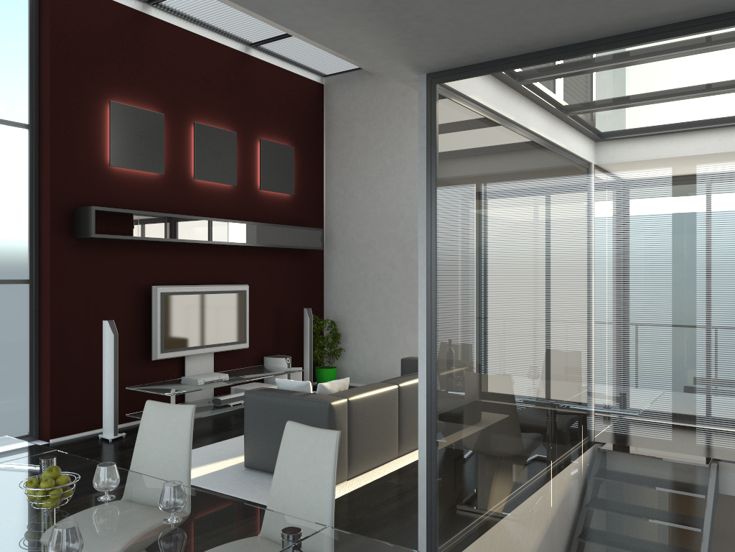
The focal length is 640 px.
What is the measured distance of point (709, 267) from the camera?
106 inches

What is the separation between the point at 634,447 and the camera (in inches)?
112

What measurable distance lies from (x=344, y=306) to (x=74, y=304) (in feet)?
13.2

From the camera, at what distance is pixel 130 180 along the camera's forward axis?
6862 mm

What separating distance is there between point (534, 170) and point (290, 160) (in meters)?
6.21

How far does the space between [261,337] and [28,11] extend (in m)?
4.53

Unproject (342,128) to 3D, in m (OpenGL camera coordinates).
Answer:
(-0.38, 2.19, -9.45)

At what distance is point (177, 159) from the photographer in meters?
7.38

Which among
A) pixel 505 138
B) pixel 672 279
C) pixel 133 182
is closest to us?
pixel 672 279

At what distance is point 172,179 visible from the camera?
732 centimetres

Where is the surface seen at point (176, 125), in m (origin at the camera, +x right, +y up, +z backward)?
(-2.21, 1.74, -7.37)

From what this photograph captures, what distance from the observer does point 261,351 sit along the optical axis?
853cm

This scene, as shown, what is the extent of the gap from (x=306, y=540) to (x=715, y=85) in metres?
2.43

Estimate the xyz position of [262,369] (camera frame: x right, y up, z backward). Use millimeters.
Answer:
(-1322, -1177, -8002)

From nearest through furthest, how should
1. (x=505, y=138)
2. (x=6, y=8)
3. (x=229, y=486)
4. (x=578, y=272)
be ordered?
(x=578, y=272) < (x=505, y=138) < (x=229, y=486) < (x=6, y=8)

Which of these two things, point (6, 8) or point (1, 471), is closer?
point (1, 471)

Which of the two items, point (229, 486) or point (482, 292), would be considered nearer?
point (482, 292)

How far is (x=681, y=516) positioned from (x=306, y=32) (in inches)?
106

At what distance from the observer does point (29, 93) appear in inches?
243

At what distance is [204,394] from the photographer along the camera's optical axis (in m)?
7.62

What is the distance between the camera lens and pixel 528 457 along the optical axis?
3134 millimetres

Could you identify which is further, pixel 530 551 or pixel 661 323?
pixel 530 551

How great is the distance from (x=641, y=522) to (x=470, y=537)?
0.87 metres
